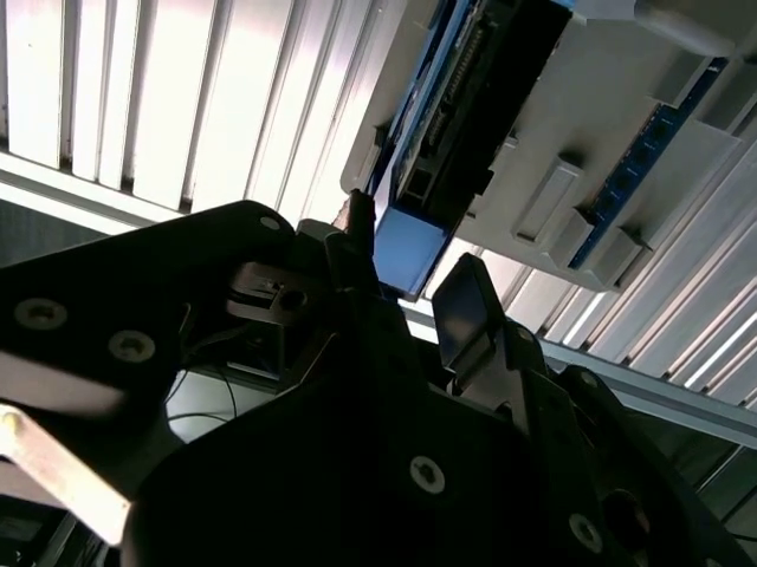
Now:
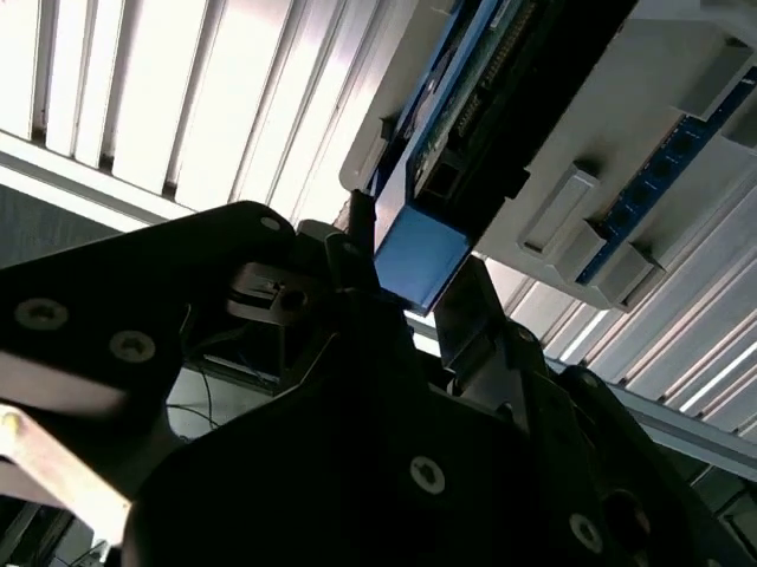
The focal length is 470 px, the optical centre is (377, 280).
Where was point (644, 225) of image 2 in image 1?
[630, 209]
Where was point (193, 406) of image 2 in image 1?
[218, 414]
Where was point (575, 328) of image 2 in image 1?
[575, 311]
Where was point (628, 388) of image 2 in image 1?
[632, 366]
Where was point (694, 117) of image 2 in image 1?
[667, 105]
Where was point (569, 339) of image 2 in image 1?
[571, 322]
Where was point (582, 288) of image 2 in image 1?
[575, 273]
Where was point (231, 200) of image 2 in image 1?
hidden
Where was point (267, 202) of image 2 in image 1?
[276, 208]
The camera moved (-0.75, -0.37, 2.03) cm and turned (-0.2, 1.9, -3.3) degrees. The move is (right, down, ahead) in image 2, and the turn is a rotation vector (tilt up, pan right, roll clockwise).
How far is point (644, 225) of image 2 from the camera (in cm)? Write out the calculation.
Same point in image 1: (630, 209)
Lens distortion: small
Without the rotation = (630, 209) rotated by (0.2, -1.9, 3.3) degrees = (614, 223)
Parallax in x = 614 - 644 = -30 px
Pixels from centre = 614 - 377 = 237 px
Depth = (focal length * move right - pixels from centre * move ahead) / parallax = (470 * (-0.75) - 237 * 2.03) / (-30) = (-352.5 - 481.11) / (-30) = -833.61 / (-30) = 27.8 cm
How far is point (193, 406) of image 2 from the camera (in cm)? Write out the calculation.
Same point in image 1: (218, 414)
Lens distortion: small
Without the rotation = (218, 414) rotated by (0.2, -1.9, 3.3) degrees = (193, 404)
Parallax in y = 404 - 406 = -2 px, too small to triangulate
Depth by eye ~ 129.4 cm
